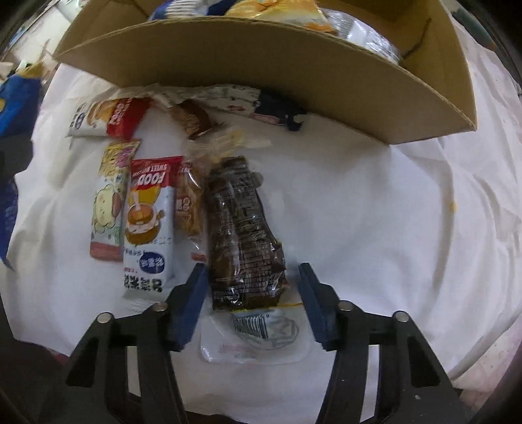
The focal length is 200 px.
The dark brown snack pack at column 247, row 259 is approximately 3.5 cm in width.
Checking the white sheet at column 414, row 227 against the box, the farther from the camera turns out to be the white sheet.
